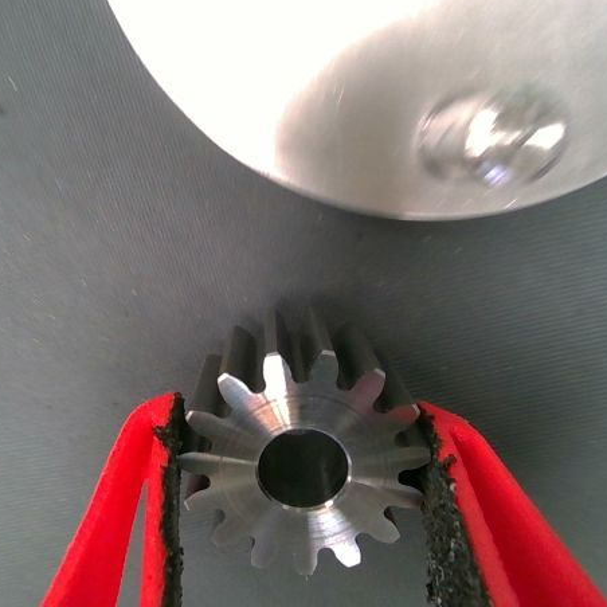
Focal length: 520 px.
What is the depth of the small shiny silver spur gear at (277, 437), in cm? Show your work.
Real size ≈ 3.9 cm
Edges: (188, 422), (425, 463)
Size in the image = sqrt((425 - 188)^2 + (463 - 422)^2) = 241 px
Depth = focal length * real size / size in the image = 520 * 3.9 / 241 = 8.4 cm
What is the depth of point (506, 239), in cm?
11.0
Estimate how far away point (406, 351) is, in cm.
11.7
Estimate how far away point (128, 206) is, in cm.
11.1
